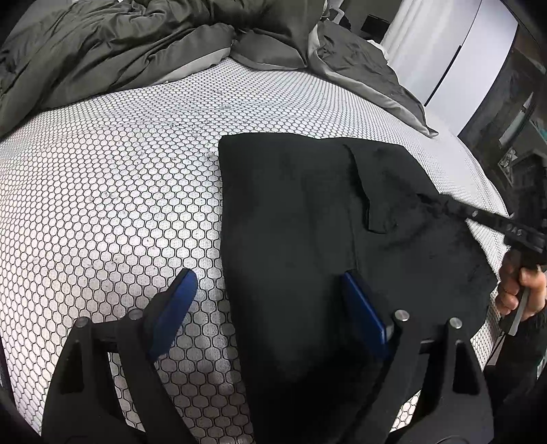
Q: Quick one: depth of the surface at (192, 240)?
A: 6.5 inches
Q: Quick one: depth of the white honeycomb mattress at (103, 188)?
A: 6.6 inches
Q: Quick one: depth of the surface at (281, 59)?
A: 17.8 inches
